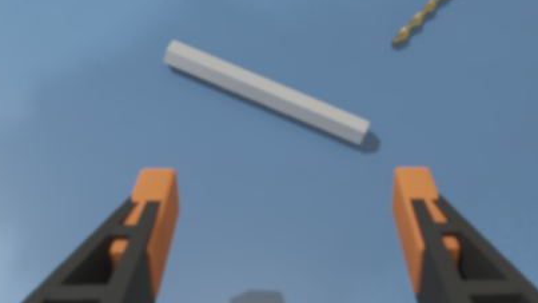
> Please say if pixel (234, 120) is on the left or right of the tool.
left
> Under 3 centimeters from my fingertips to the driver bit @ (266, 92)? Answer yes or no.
no
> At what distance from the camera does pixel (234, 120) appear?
19.0 centimeters
